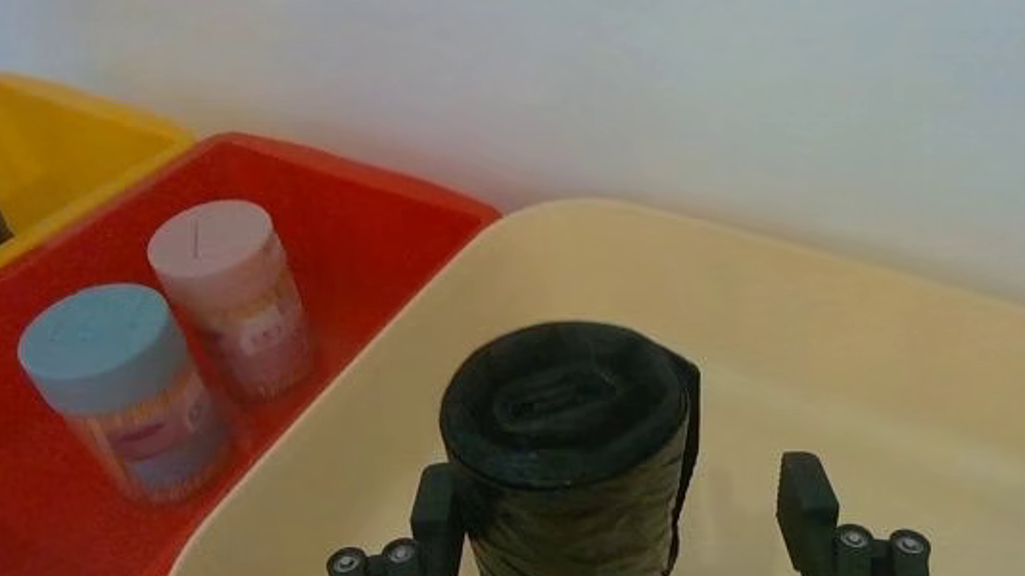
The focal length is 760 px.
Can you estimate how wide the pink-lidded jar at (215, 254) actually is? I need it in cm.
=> 4.1cm wide.
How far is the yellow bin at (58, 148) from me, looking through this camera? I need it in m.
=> 0.442m from the camera.
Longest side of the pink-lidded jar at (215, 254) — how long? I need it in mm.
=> Roughly 88mm.
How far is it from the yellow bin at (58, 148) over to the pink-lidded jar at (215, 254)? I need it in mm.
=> The distance is about 235mm.
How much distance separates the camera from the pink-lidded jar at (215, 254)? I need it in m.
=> About 0.295m from the camera.
